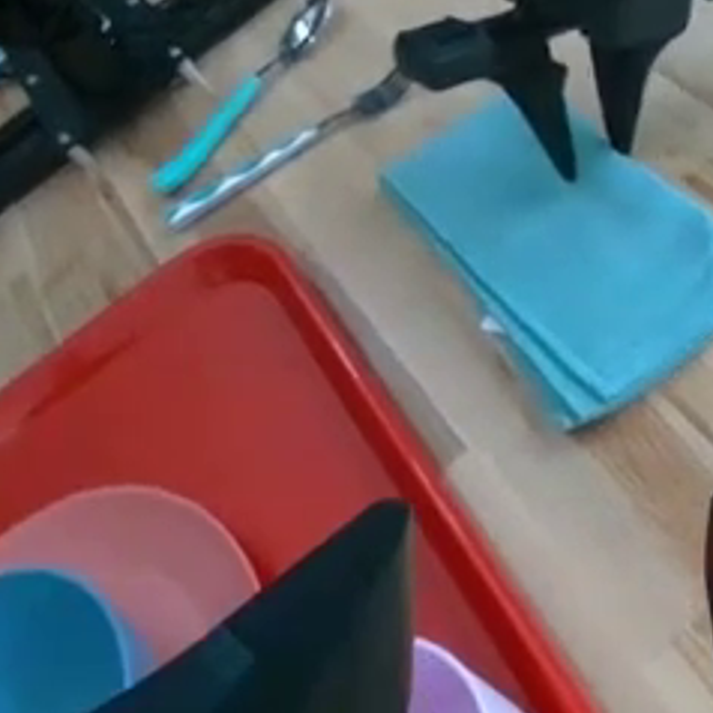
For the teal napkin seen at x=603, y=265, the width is 116 millimeters.
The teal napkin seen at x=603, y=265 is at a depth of 497 millimeters.
